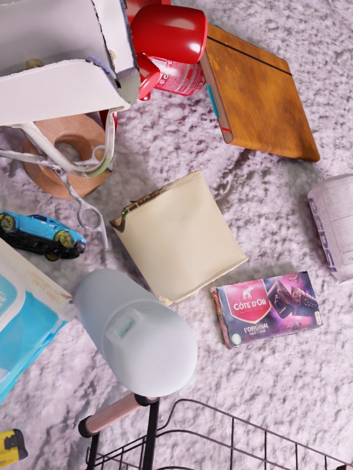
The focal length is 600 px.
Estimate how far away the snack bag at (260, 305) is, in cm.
72.7
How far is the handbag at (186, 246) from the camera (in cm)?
65.2
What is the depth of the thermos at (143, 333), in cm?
51.0
